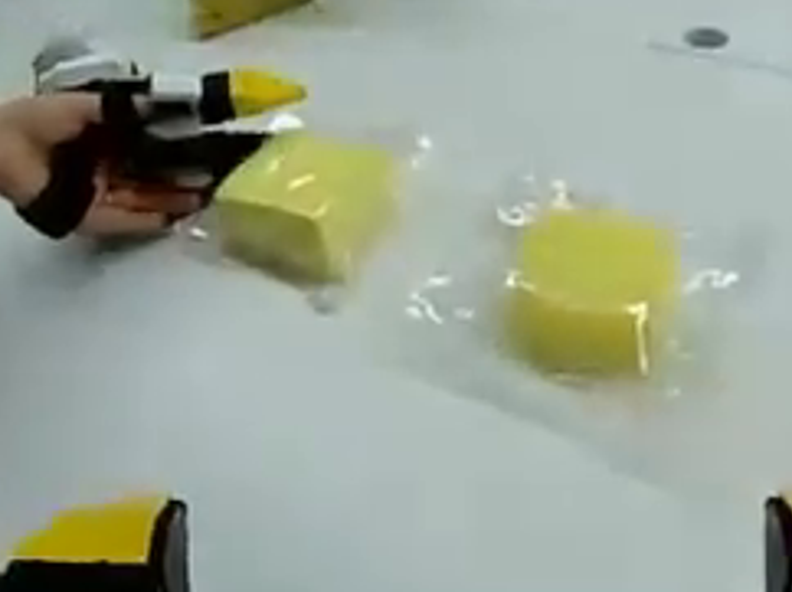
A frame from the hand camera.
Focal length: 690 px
Input: Is the yellow block at (597, 273) too wide for a 10 centimetres grip? Reply YES or NO.
Output: NO
Input: Tell me: right or left, which way does the yellow block at (597, 273) have to move to be centred across the width of the photo?
Output: Left
